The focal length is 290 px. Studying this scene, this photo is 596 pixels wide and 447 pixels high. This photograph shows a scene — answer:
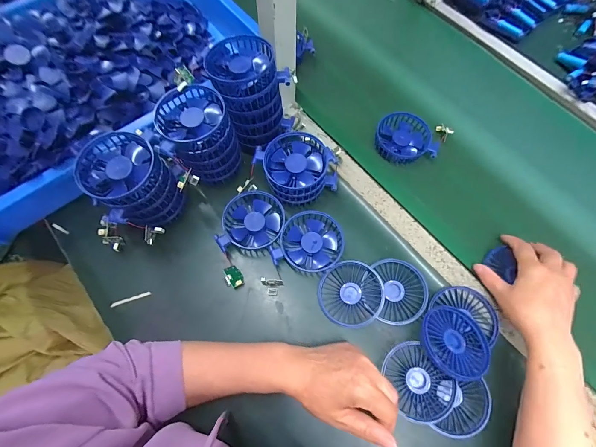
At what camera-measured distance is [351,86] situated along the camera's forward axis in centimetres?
56.9

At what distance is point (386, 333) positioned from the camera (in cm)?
40.1

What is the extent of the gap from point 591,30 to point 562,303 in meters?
0.622

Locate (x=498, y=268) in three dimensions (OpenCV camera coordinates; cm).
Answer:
(28.8, 6.5, 42.1)

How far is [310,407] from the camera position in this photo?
0.296 metres

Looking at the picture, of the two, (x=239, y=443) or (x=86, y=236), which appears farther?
(x=86, y=236)

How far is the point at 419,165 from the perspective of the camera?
50.6 cm

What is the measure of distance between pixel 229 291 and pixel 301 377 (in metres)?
0.162

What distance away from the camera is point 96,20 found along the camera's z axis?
18.89 inches

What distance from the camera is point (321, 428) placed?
1.203ft

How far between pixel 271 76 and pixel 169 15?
31.3cm

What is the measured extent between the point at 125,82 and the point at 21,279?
2.802 ft

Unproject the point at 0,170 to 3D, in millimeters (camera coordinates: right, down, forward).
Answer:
(-412, -73, 405)

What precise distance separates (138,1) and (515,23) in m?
0.754

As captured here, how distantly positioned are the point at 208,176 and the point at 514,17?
2.322ft

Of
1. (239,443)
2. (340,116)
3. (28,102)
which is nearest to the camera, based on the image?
(239,443)

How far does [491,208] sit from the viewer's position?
496mm

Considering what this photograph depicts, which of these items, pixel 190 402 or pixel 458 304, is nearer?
pixel 190 402

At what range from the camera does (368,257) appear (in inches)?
17.20

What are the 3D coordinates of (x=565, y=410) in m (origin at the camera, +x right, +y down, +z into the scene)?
(0.268, 0.187, 0.293)

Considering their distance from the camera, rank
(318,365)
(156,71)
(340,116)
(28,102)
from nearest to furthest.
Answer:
(318,365), (28,102), (156,71), (340,116)

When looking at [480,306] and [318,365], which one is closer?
[318,365]

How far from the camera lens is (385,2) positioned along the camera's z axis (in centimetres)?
64.7
